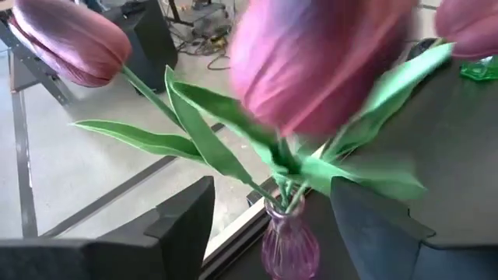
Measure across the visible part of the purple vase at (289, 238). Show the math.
Actual size: about 5.7 cm
Opposite edges: (263, 238), (315, 238)
Size in pixels = 315 - 263 = 52 px
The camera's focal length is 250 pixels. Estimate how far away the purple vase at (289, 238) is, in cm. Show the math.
Depth = focal length * actual size / size in pixels = 250 * 5.7 / 52 = 27.4 cm
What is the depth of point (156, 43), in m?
2.051
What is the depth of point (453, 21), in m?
0.126
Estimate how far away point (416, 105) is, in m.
0.461
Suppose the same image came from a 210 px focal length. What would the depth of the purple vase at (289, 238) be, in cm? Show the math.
Depth = focal length * actual size / size in pixels = 210 * 5.7 / 52 = 23.0 cm
